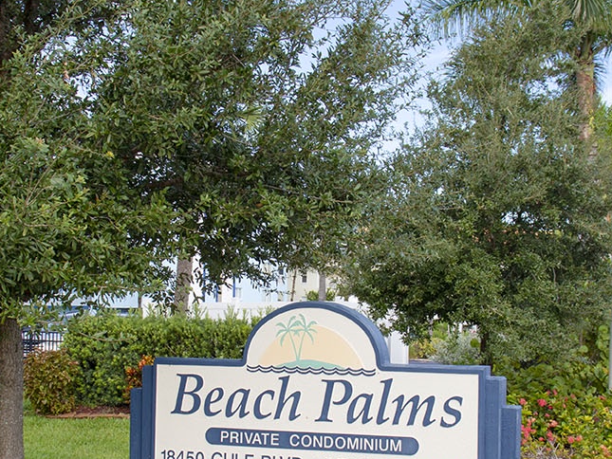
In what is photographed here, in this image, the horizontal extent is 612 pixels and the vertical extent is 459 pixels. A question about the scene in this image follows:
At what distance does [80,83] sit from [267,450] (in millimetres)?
2511

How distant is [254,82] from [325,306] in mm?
1447

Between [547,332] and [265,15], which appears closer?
[265,15]

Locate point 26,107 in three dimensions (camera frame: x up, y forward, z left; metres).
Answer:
(0.67, 5.14, 1.55)

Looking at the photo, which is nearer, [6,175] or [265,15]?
[6,175]

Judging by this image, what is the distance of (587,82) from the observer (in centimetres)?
1593

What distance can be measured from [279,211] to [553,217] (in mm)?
6292

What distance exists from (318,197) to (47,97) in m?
1.77

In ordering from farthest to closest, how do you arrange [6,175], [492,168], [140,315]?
[140,315], [492,168], [6,175]

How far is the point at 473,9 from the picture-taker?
18343 mm

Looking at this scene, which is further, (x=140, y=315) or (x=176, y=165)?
(x=140, y=315)

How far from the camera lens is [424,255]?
810 cm

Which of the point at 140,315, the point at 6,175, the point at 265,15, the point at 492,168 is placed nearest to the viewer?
the point at 6,175

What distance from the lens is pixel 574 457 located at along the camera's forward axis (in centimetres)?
899

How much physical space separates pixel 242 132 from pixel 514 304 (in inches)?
241

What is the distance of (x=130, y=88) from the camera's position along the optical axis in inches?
207

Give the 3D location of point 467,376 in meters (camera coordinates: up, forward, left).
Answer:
(-0.88, 5.40, -0.96)

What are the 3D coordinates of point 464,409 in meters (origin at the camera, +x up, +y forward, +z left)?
(-1.07, 5.41, -0.94)

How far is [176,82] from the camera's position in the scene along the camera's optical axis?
519 cm

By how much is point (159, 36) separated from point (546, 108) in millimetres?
7018

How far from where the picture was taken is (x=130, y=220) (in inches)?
206

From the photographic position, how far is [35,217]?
460cm

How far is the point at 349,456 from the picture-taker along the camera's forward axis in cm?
554
